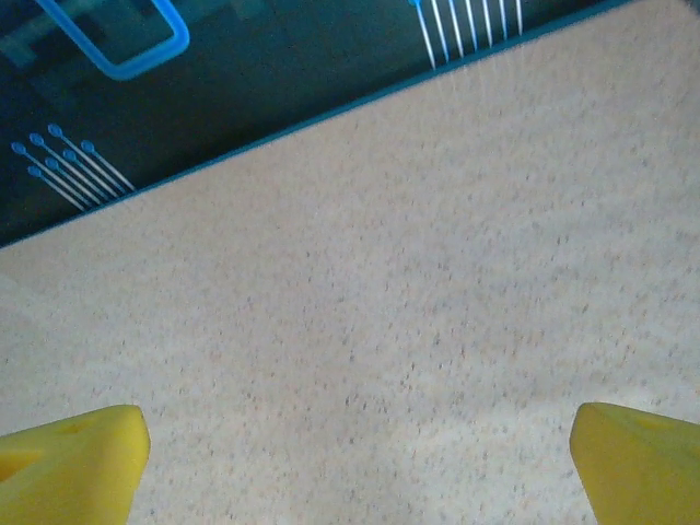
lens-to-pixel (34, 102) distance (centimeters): 56.5
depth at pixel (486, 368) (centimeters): 32.0
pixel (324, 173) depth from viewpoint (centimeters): 51.4
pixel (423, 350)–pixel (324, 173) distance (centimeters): 26.2
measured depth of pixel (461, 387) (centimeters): 31.9
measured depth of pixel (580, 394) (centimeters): 28.6
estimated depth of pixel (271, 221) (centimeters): 50.4
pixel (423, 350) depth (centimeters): 34.6
